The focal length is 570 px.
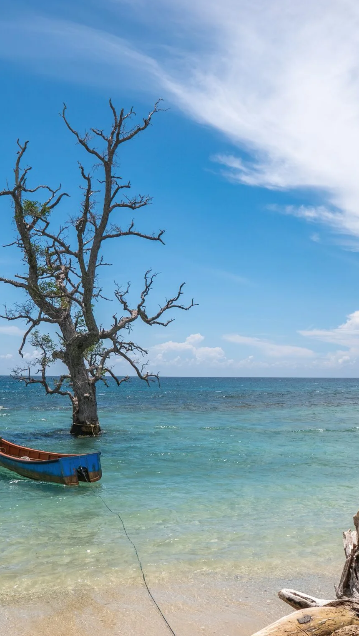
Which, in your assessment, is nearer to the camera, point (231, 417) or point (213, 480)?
point (213, 480)

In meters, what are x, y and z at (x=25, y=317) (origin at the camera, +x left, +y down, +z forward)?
(6.89, 0.04, 26.11)

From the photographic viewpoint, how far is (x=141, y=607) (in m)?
7.51

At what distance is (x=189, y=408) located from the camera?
171 feet

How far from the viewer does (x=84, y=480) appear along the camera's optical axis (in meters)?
16.2

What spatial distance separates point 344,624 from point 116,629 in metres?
2.81

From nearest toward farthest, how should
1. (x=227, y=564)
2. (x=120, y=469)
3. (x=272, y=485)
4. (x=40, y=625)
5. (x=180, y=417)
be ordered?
(x=40, y=625), (x=227, y=564), (x=272, y=485), (x=120, y=469), (x=180, y=417)

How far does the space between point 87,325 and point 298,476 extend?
12.4 m

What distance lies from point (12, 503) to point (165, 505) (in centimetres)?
383

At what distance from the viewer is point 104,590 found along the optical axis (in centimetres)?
814

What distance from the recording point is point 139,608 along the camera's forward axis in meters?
7.46

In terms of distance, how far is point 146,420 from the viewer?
125 ft

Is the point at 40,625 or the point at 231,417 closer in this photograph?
the point at 40,625

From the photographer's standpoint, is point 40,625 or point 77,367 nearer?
point 40,625

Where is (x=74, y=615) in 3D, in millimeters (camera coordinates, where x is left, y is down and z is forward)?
(1311, 3759, 7229)

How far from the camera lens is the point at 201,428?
109 ft

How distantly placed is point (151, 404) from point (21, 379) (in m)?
33.2

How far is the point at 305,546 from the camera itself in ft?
33.4

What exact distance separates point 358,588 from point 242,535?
4.89 meters

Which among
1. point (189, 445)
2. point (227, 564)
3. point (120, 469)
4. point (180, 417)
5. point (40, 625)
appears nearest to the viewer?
point (40, 625)

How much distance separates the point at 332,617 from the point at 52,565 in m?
5.27

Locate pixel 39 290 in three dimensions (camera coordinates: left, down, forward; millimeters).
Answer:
(6183, -1166, 25869)

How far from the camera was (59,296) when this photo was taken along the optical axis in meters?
25.8
